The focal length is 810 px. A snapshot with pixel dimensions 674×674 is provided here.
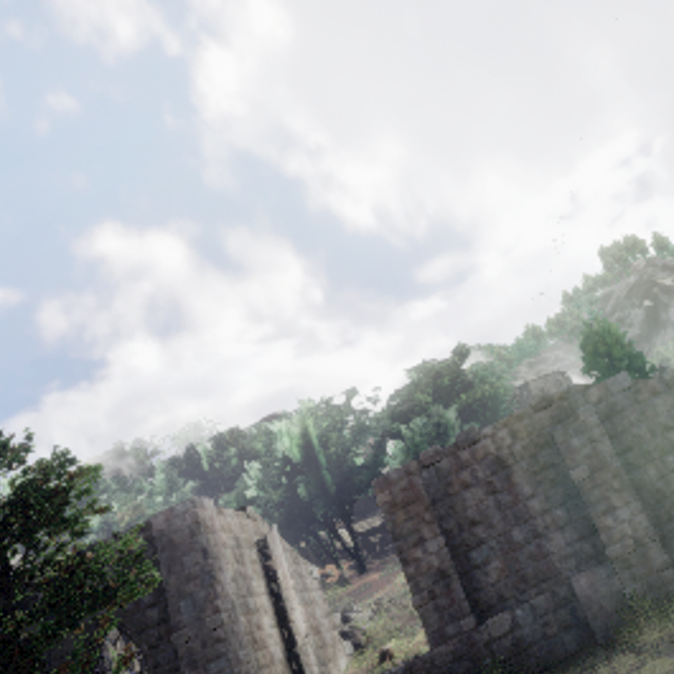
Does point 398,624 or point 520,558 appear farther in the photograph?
point 398,624

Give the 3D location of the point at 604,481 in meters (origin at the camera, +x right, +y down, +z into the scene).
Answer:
(7.03, 3.63, 21.44)

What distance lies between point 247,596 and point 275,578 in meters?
2.00

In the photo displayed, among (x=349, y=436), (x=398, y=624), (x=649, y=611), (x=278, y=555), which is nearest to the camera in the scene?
(x=649, y=611)

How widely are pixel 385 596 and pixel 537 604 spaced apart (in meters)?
22.4

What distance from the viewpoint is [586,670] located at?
776 inches

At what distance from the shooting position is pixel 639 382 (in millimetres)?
21942

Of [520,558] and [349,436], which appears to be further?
[349,436]

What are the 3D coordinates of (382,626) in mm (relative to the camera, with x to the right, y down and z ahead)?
(2296, 11510, 36808)

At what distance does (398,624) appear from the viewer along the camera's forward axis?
36.0 m

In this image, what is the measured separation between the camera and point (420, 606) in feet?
74.1

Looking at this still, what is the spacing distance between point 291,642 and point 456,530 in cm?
781

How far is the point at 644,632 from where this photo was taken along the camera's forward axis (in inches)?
757

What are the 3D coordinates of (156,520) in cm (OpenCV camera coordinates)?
(-465, 469, 2471)

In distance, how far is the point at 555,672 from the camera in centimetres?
2038

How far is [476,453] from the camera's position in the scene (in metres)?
23.1

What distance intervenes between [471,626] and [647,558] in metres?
4.72

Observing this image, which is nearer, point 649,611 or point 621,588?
point 649,611

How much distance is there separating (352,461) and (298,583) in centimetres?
3225

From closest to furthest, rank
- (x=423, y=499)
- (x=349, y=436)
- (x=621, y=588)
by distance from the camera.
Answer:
(x=621, y=588), (x=423, y=499), (x=349, y=436)

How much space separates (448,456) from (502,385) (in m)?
43.7

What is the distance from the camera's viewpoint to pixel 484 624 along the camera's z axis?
2202cm

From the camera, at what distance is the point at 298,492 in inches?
2378
